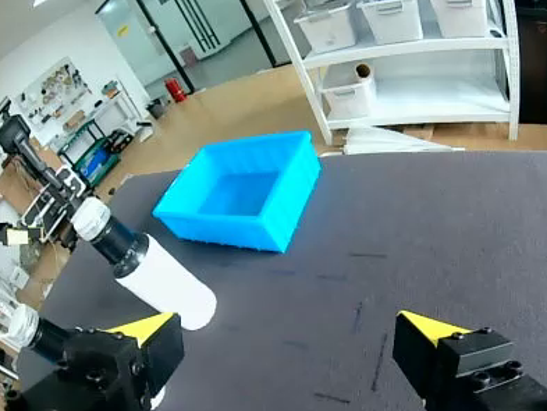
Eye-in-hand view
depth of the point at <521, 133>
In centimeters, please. Around 110.1 cm.
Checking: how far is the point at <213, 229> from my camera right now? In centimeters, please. That's 39.9 cm.
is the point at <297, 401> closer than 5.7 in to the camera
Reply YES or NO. NO
